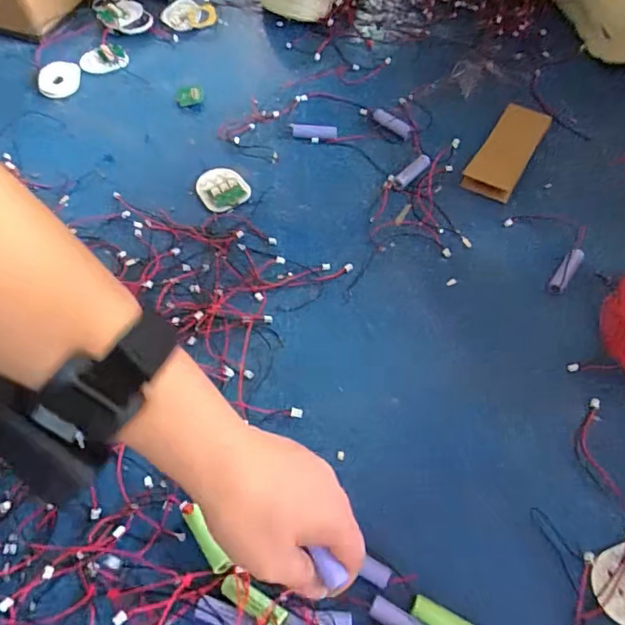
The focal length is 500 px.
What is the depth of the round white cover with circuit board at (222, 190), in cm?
53.5
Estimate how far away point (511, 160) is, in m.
0.54
